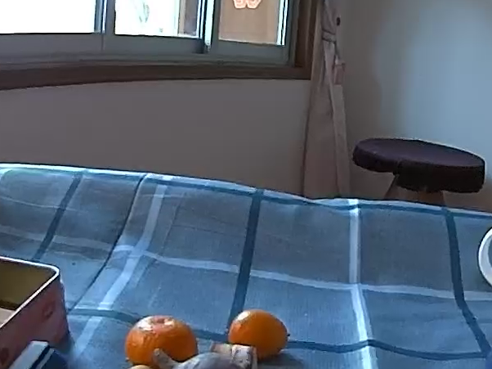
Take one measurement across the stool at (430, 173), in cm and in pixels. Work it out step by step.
True size ≈ 59.5 cm
Edge pixels: (354, 163), (484, 180)
Size in pixels = √((484 - 354)² + (180 - 163)²) = 131 px
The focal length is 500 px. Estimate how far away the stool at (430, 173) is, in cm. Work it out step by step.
Depth = focal length × true size / size in pixels = 500 × 59.5 / 131 = 227.1 cm
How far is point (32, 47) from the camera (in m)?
1.340
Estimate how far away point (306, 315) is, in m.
0.413
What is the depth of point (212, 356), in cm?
26.8
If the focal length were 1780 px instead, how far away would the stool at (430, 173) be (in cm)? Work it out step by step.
Depth = focal length × true size / size in pixels = 1780 × 59.5 / 131 = 808.5 cm
